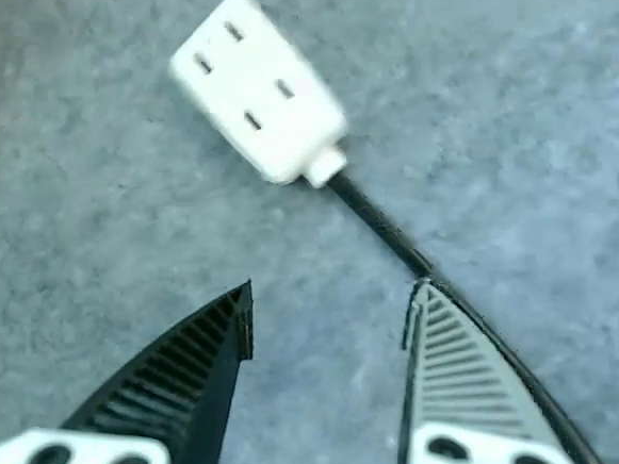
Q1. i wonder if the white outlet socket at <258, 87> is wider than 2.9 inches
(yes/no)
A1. no

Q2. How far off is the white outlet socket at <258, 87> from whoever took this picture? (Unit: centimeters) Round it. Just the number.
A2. 13

